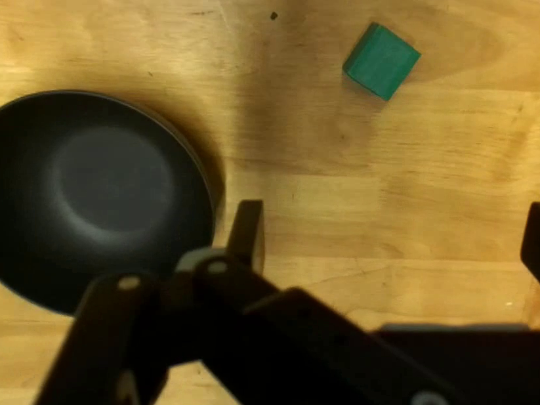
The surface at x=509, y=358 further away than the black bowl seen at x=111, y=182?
no

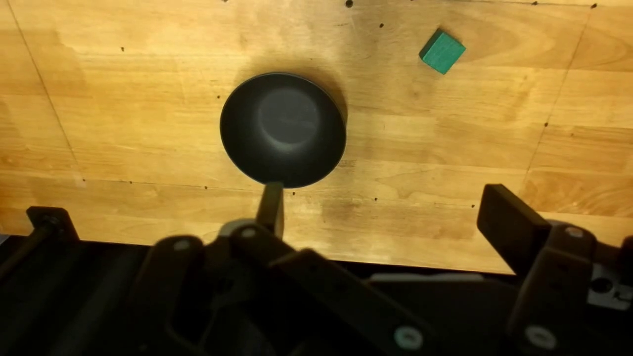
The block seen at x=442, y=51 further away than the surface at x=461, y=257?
no

